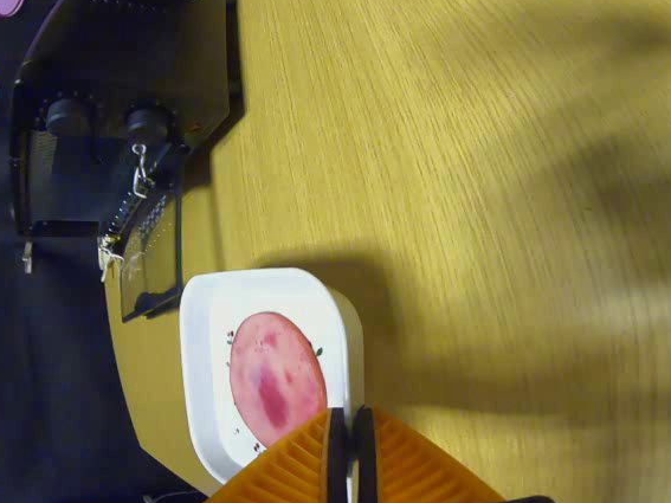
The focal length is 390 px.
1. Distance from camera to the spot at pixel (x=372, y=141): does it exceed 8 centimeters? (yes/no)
yes
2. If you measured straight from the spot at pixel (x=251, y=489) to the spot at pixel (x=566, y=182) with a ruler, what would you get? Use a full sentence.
The spot at pixel (x=566, y=182) lies at a distance from the spot at pixel (x=251, y=489) of about 16.1 centimeters.
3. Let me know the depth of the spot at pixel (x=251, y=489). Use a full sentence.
The camera depth at the spot at pixel (x=251, y=489) is 8.6 centimeters.
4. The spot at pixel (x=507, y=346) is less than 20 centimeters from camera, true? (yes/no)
yes
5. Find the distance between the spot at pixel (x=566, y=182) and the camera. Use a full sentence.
Seen from the camera, the spot at pixel (x=566, y=182) lies at a depth of 12.9 centimeters.
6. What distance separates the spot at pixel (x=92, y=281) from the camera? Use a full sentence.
The spot at pixel (x=92, y=281) sits 100.8 centimeters from the camera.
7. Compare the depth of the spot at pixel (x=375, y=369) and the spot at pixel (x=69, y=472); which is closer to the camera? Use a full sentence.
Measured from the camera, the closer of the spot at pixel (x=375, y=369) and the spot at pixel (x=69, y=472) is the spot at pixel (x=375, y=369).
